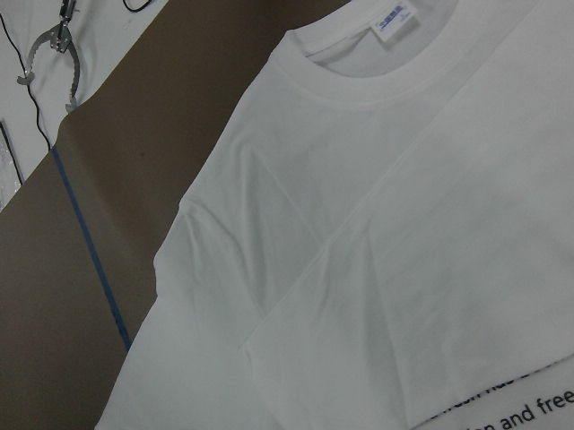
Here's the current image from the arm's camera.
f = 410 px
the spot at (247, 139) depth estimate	37.8 cm
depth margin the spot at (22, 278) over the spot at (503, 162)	27.1 cm
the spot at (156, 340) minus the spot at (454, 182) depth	12.9 cm
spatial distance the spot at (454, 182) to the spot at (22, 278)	54.0 cm
